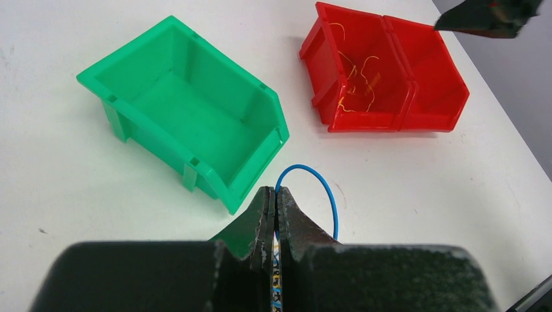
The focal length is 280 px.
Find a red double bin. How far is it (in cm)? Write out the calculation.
Location: (390, 86)
Edges: (305, 63), (468, 95)
Span in the image = √((468 − 305)² + (95 − 63)²) = 166 px
Real span ≈ 25.9 cm
Distance = focal length × real span ÷ span in the image = 280 × 25.9 ÷ 166 = 43.7 cm
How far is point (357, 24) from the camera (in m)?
0.431
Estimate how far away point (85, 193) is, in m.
0.274
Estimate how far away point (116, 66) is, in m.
0.256
